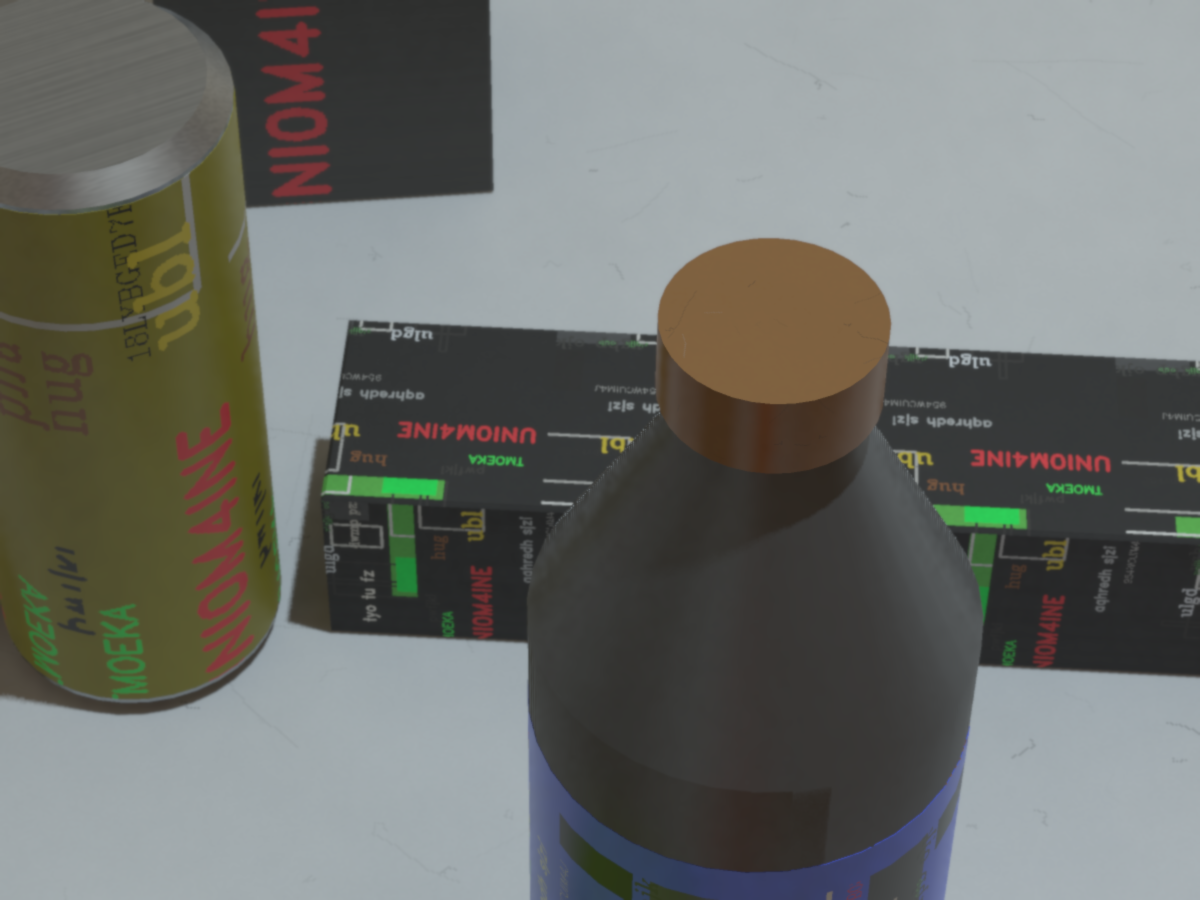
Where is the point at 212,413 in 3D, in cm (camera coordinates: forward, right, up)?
(57.2, -6.7, 0.6)

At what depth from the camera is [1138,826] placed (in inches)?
23.83

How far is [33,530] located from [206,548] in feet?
0.101

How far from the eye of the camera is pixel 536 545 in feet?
2.007

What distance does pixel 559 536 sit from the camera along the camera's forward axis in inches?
18.36

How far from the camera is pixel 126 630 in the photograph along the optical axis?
1.974ft

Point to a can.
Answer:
[128,357]

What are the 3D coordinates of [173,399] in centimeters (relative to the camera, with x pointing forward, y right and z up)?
(56.3, -7.2, 0.9)

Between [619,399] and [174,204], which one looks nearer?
[174,204]

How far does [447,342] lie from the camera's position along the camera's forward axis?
63.2 cm

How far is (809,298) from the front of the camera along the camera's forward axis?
428 millimetres

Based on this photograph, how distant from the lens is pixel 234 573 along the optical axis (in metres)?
0.605

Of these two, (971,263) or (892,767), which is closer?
(892,767)

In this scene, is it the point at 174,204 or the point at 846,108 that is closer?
the point at 174,204

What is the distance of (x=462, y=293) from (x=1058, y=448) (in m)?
0.144

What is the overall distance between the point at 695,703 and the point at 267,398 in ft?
0.821

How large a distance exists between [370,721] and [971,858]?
11.4 centimetres

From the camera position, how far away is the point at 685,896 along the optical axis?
18.37 inches
